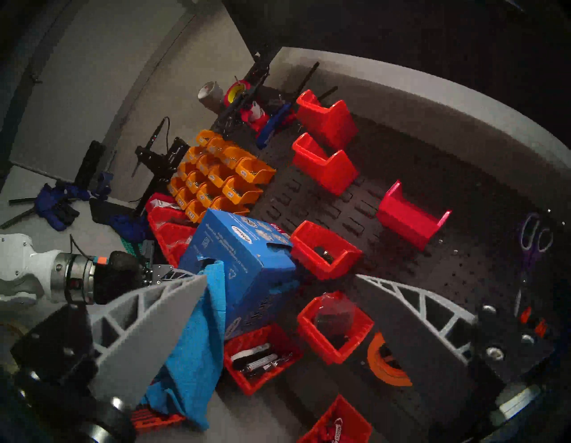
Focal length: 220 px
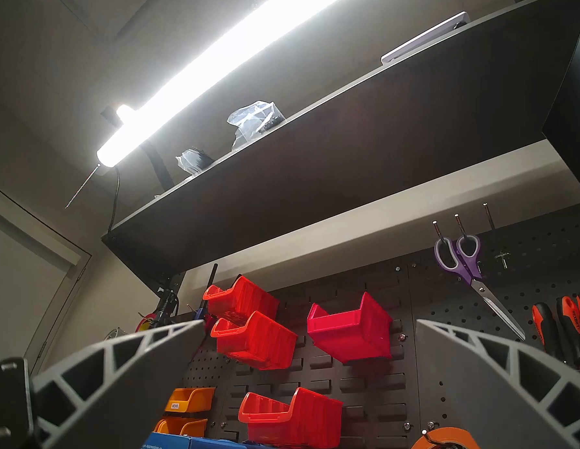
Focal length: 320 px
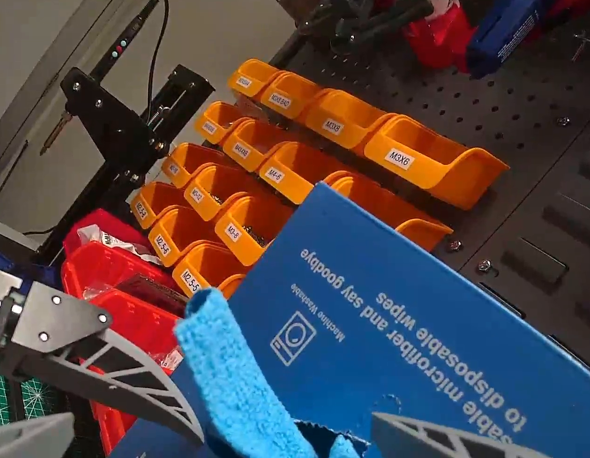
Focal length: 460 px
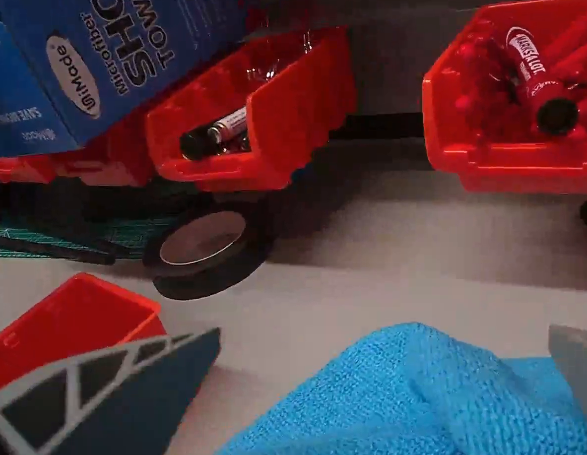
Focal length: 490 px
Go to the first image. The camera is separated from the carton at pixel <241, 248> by 36 cm.
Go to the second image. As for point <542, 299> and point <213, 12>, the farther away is point <213, 12>.
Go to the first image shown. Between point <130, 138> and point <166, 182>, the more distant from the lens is point <130, 138>.
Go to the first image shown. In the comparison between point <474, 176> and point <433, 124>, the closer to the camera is point <474, 176>.
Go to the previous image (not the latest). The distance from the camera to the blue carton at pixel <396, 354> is 14 cm.
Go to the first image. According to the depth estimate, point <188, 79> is 147 cm from the camera.
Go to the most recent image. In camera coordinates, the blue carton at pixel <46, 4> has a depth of 29 cm.
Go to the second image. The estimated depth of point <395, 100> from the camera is 59 cm.
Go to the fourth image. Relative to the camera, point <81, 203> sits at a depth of 66 cm.
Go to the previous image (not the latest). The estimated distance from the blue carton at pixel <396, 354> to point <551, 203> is 32 cm.
